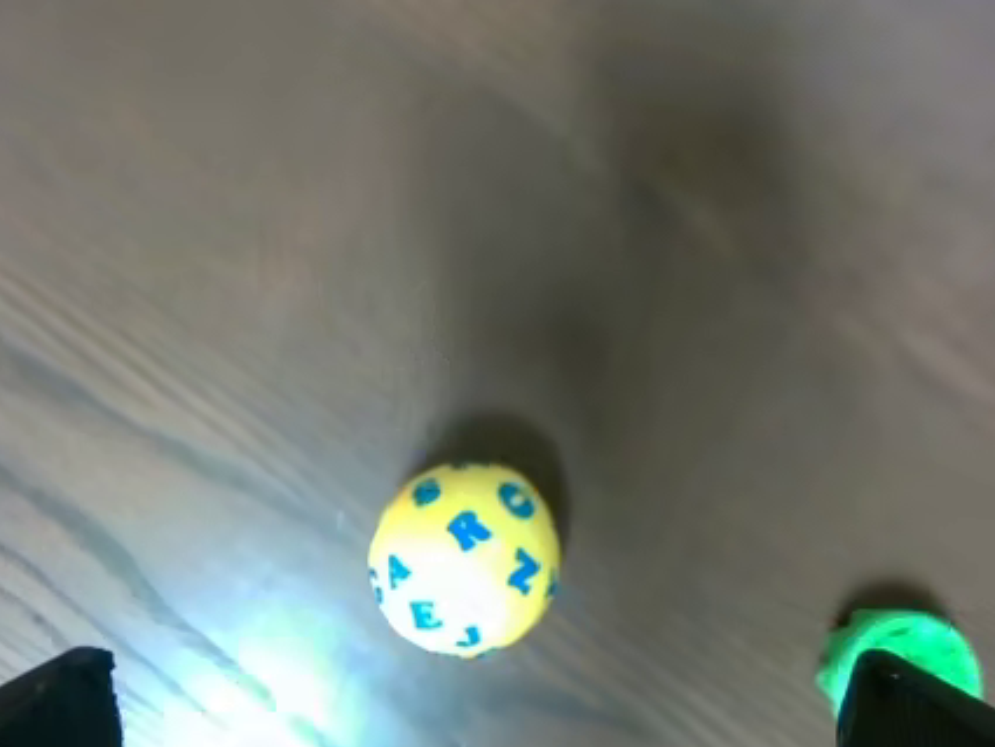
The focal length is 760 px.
If a scanner read the photo column by column starting from the left, which would it reach first: the lettered ball or the green round toy?
Answer:
the lettered ball
After a left-right flip of the image, is the green round toy to the right or left of the lettered ball?
Answer:
left
